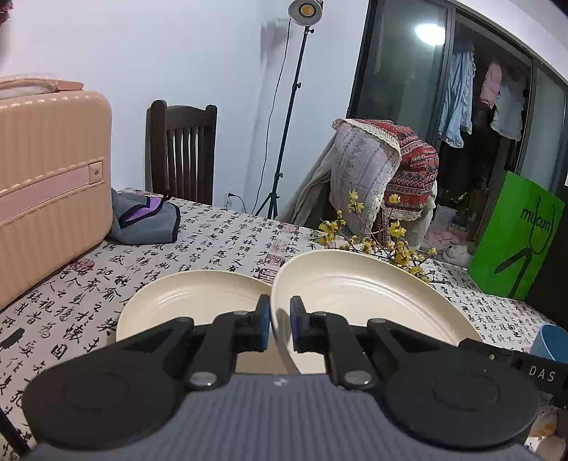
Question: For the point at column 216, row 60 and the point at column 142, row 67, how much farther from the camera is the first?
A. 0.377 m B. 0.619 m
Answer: A.

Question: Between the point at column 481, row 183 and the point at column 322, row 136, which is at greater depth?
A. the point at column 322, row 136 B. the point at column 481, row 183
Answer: B.

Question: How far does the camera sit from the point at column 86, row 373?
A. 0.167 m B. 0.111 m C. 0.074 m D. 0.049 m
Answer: D.

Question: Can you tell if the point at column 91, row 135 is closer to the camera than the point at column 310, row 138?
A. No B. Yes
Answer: B.

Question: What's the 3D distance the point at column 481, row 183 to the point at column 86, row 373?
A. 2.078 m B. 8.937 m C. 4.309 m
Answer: C.

